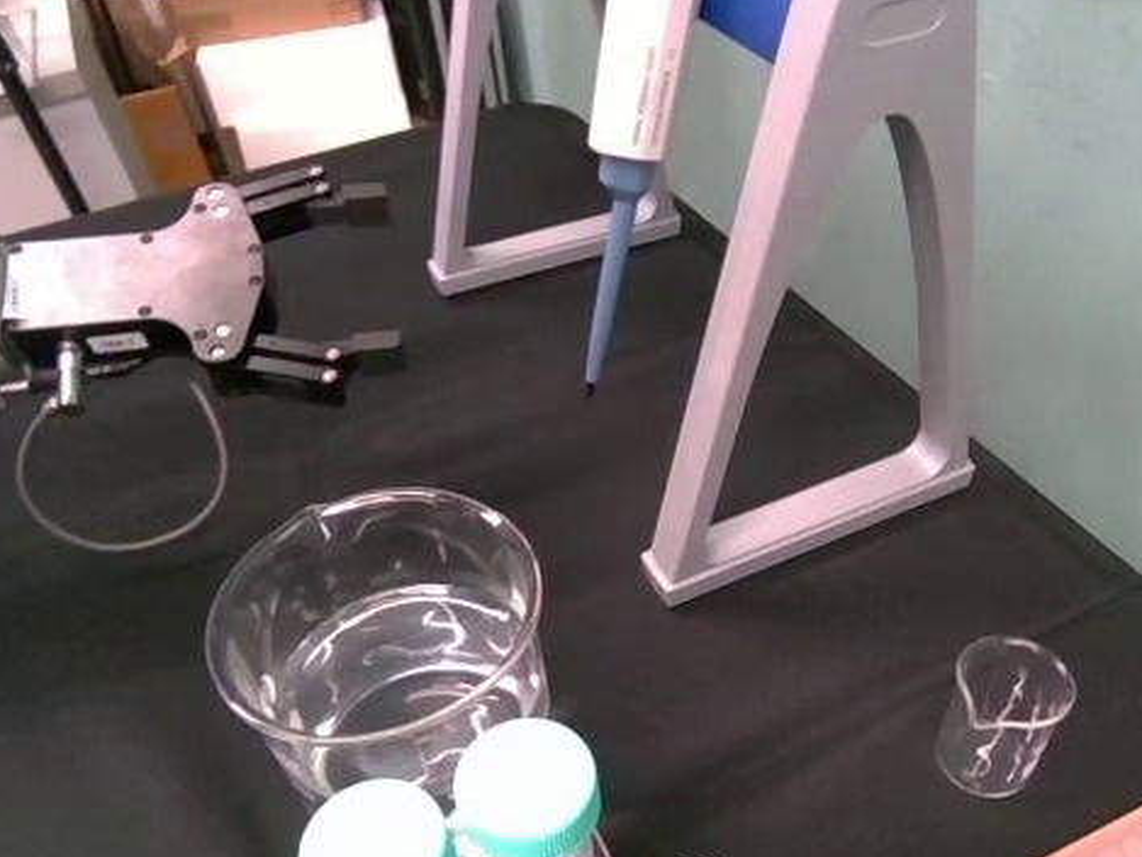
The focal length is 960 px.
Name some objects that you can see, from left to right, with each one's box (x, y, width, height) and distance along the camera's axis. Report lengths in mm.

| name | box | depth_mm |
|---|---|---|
| cardboard box | [119, 85, 93, 105] | 1970 |
| cardboard box | [192, 5, 220, 163] | 1522 |
| small glass beaker | [207, 489, 341, 314] | 311 |
| small glass beaker | [935, 635, 141, 164] | 344 |

